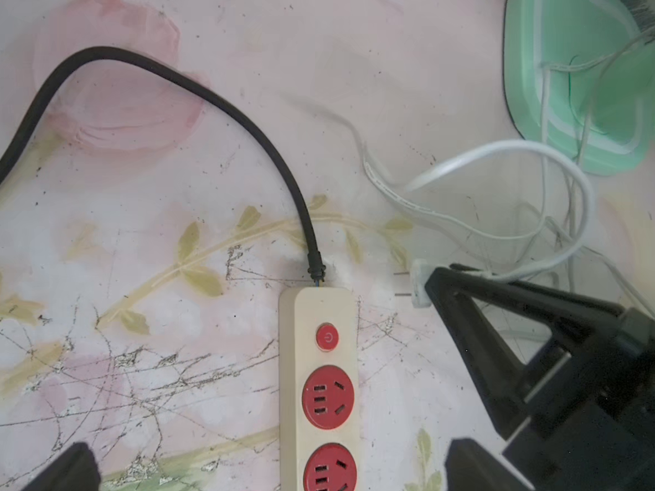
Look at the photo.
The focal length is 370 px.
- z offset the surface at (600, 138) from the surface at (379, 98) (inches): 3
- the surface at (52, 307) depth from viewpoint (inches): 8
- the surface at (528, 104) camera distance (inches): 15
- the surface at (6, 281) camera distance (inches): 8
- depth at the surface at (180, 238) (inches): 9
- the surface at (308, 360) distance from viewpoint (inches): 9
